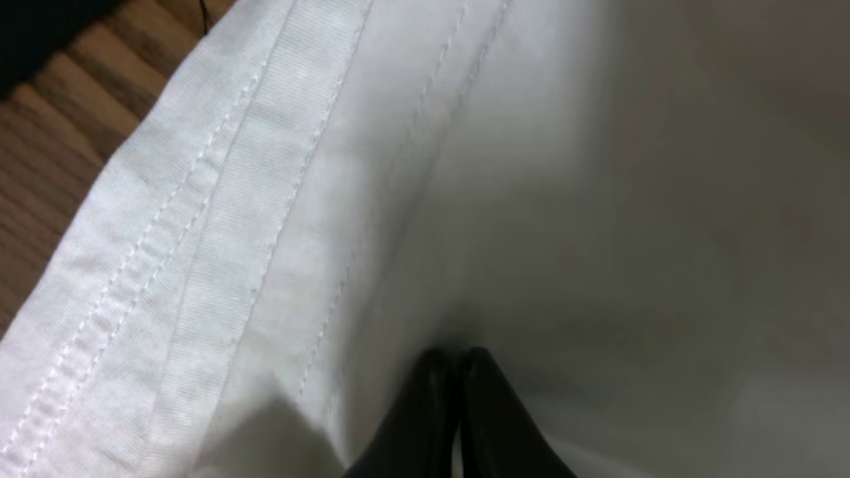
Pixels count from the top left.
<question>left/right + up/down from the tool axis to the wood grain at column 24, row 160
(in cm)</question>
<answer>Shift it 8.2 centimetres left and 3.4 centimetres up.</answer>
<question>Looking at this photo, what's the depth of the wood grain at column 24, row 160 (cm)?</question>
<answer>About 9.9 centimetres from the camera.</answer>
